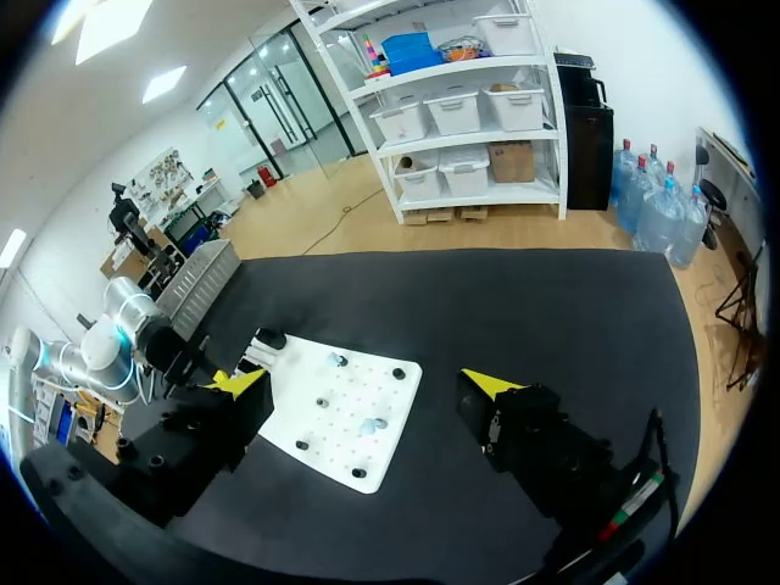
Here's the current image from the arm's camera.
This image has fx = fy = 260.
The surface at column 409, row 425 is zero inches above the table.
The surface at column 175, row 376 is four inches above the table.
